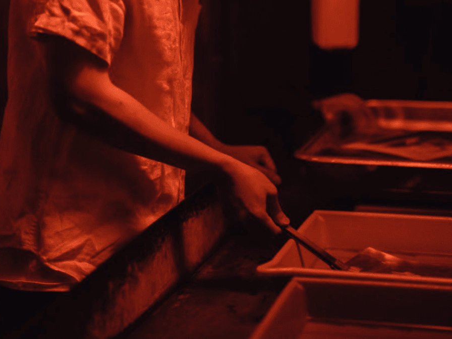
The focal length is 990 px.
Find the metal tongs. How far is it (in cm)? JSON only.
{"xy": [315, 249], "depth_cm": 136.2}
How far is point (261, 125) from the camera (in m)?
2.951
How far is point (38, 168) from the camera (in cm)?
132.3
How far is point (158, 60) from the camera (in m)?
1.354
